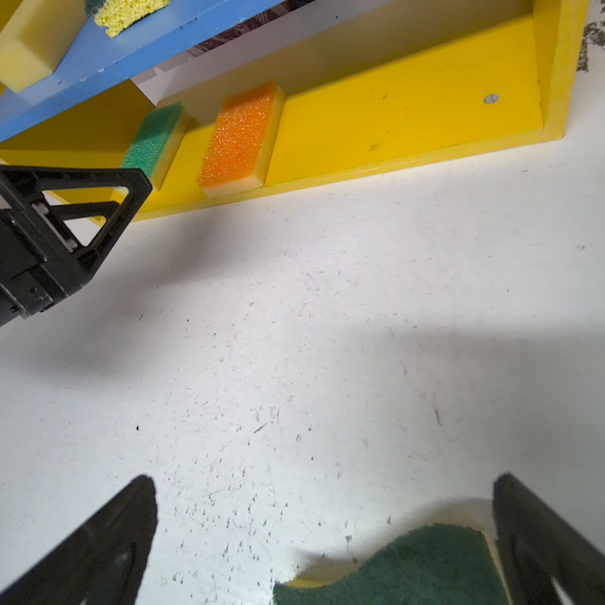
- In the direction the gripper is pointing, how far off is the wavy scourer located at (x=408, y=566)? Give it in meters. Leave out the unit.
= 0.025
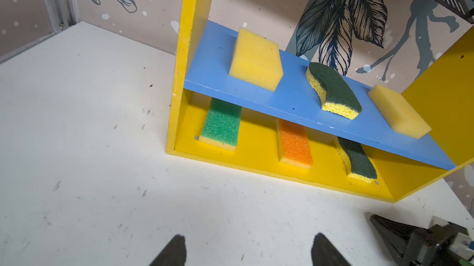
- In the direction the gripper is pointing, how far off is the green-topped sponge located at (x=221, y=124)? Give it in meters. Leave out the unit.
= 0.268
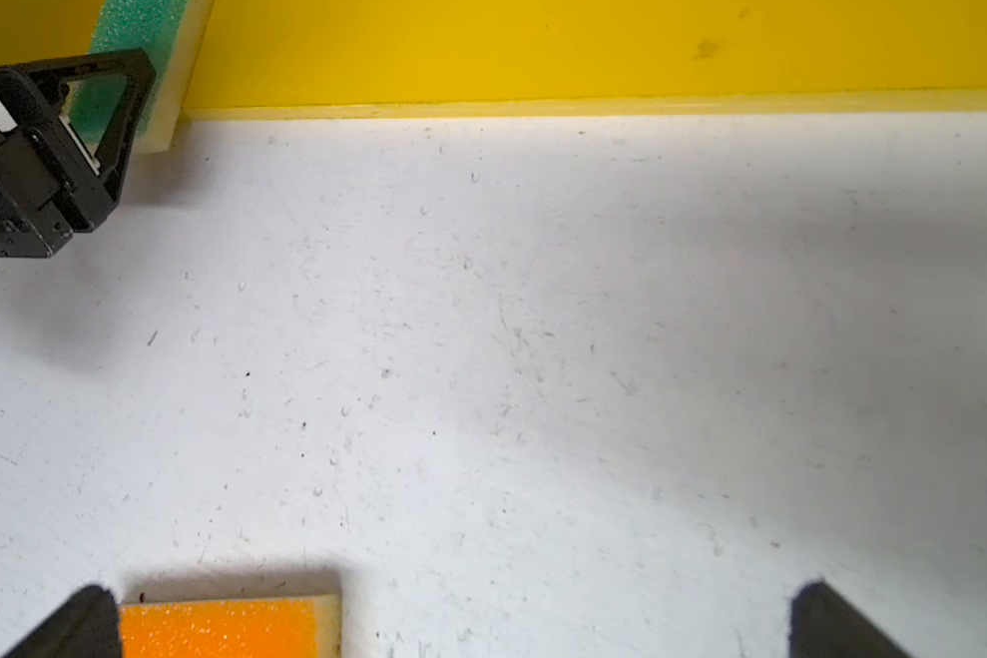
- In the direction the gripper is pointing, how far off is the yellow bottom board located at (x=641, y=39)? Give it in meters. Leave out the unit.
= 0.181
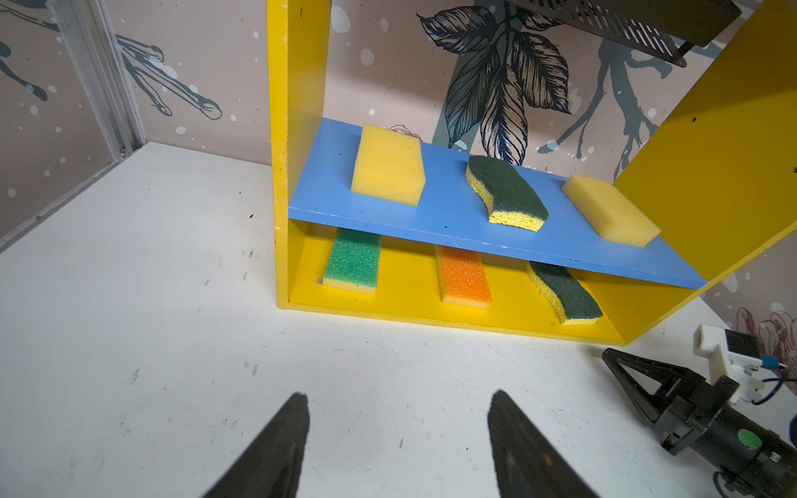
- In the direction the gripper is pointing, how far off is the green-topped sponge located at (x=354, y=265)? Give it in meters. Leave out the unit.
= 0.253
